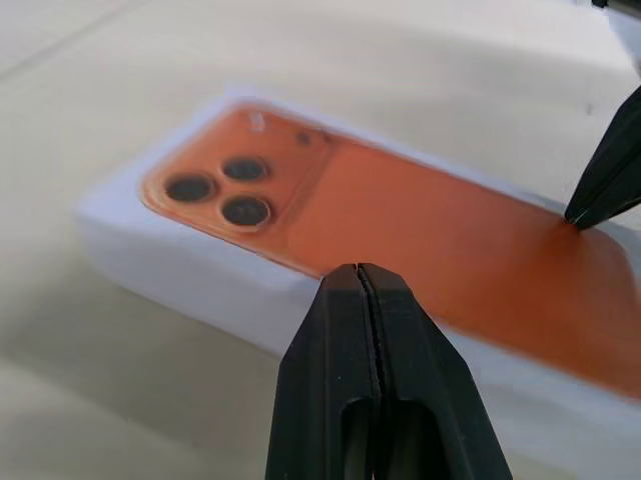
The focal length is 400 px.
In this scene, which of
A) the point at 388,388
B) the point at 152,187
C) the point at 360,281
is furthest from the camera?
the point at 152,187

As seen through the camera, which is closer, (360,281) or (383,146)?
(360,281)

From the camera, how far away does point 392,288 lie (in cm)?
7.6

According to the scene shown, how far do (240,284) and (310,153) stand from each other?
0.178 feet

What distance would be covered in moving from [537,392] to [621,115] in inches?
3.95

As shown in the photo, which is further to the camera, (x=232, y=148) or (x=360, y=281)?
(x=232, y=148)

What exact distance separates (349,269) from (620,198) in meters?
0.100

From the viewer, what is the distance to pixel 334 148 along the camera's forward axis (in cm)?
13.9

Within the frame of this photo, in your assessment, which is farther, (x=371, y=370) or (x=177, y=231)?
(x=177, y=231)

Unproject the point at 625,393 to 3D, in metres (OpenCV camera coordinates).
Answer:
(0.072, 0.036, 0.092)

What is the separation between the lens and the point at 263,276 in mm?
103

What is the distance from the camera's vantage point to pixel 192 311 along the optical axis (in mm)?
121

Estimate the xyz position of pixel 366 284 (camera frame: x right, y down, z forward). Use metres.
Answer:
(0.009, 0.009, 0.079)

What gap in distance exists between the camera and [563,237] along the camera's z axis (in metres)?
0.137

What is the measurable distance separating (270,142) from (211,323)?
6.3 cm

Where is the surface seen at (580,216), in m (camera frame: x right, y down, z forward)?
(0.089, -0.008, 0.134)

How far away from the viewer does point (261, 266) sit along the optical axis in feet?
0.342

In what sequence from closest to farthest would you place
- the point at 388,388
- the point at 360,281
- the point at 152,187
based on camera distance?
1. the point at 388,388
2. the point at 360,281
3. the point at 152,187

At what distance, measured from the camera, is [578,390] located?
0.300ft

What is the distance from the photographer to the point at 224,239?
0.108 metres

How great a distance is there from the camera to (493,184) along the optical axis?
5.85 inches

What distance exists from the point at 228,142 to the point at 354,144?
0.045 m
